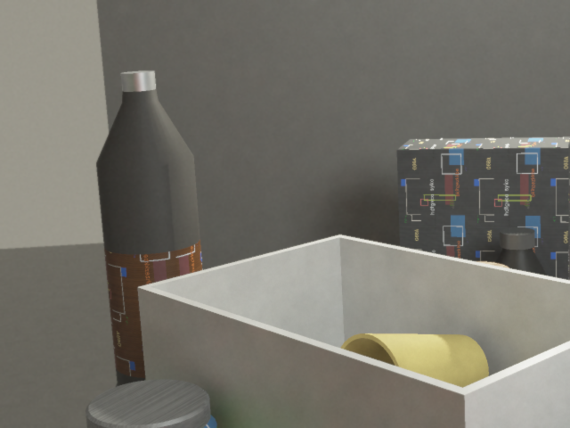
Operator: Give me the range from the camera to the spot at (439, 374). Answer in centimetres. Return JSON.
Robot: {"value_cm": 66.6}
Operator: If you measured from the camera, how much farther would the bottle at pixel (143, 212) be than the spot at (166, 397)? Answer in centimetres. Return JSON.
Robot: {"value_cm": 23.4}
Operator: What distance is the spot at (528, 392) from the camera at? Answer in centimetres. Return JSON.
Robot: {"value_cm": 52.4}
